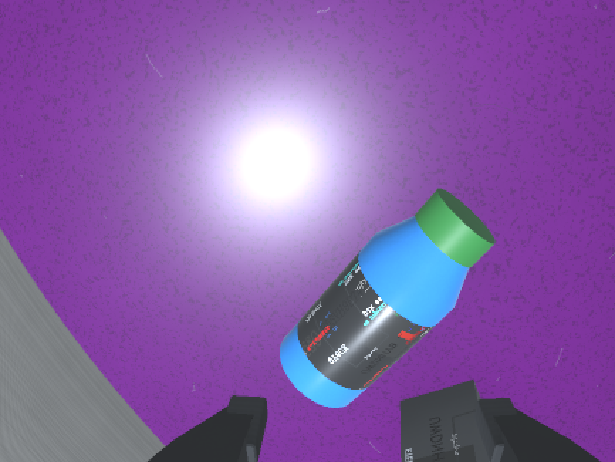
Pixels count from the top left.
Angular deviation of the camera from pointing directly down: 26 deg
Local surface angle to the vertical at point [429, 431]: 0 deg
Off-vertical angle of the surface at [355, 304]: 49 deg
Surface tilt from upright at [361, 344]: 82 deg
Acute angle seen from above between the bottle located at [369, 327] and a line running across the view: 56 deg
